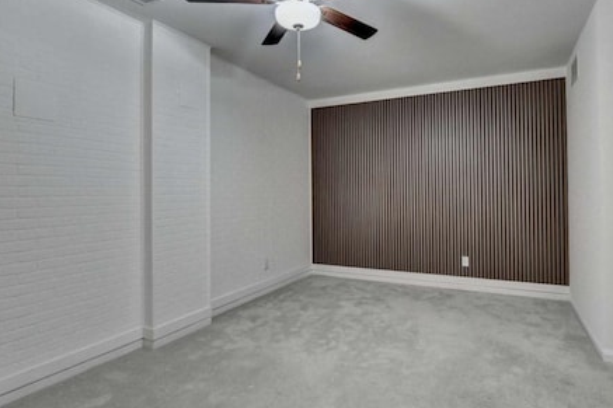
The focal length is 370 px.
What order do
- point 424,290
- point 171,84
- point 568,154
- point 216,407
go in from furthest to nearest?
point 424,290 → point 568,154 → point 171,84 → point 216,407

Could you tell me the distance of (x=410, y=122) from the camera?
200 inches

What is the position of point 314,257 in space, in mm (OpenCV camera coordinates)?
(148, 829, 5848)

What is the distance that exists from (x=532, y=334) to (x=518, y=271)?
4.57 ft

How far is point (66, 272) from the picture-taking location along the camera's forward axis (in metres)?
2.70

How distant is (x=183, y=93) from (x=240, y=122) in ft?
3.41

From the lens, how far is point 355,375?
8.57 ft

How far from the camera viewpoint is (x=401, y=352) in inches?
116

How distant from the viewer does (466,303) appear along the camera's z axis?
4.17 meters

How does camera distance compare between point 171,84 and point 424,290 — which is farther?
point 424,290

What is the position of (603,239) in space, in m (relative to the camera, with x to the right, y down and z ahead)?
(2.27, 0.26, 2.71)

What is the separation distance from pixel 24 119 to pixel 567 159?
5.11m

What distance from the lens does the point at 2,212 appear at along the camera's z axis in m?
2.36

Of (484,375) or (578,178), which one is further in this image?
(578,178)

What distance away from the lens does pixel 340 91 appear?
5.27 metres

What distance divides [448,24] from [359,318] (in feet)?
9.39

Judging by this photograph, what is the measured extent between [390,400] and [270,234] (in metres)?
2.89

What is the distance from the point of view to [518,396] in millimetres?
2280

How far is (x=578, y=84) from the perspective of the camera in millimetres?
3323

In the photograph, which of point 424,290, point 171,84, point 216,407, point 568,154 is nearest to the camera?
point 216,407

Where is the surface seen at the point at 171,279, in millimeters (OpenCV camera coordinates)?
(-1185, 663, 3348)

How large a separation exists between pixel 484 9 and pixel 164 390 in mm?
3598

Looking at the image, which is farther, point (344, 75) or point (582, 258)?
point (344, 75)
